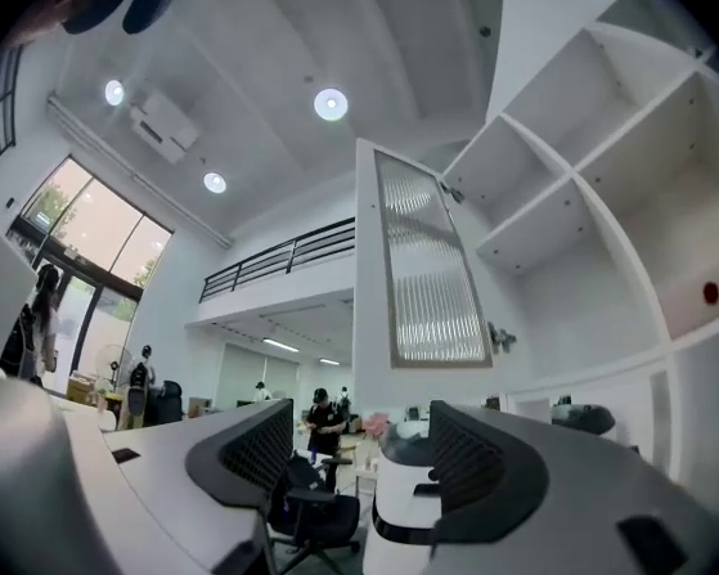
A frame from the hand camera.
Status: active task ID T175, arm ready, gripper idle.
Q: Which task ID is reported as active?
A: T175
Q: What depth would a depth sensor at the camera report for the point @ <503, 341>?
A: About 0.322 m
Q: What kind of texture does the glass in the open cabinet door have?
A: Ribbed, with vertical lines
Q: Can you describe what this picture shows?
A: A wide-angle view of a bright, high-ceilinged white room with an open glass-paneled cabinet door and empty shelves on the right, an upper level with a black railing, and people standing in the background.
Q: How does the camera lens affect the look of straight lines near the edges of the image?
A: They look curved, like a fisheye view
